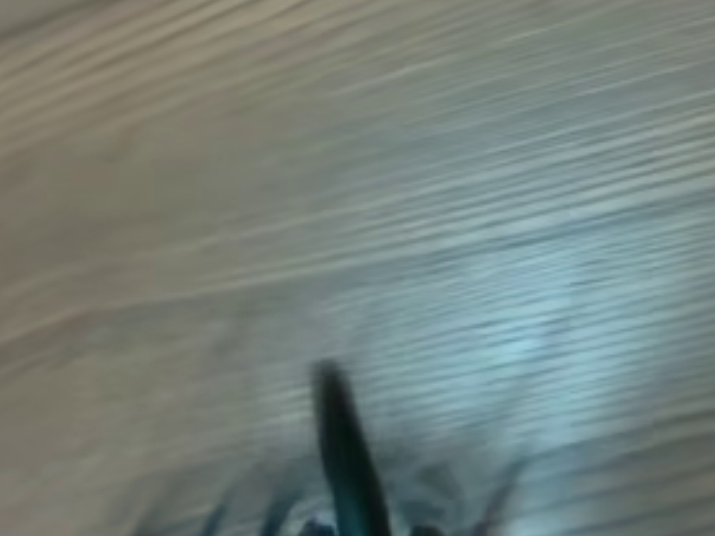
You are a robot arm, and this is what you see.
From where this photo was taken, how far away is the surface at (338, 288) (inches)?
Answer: Roughly 14.8 in.
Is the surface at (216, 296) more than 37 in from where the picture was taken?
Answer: no
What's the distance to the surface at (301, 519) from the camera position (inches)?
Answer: It's roughly 14.4 in from the lens.
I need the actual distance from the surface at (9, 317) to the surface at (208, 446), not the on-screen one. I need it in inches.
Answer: About 4.9 in, straight-line.
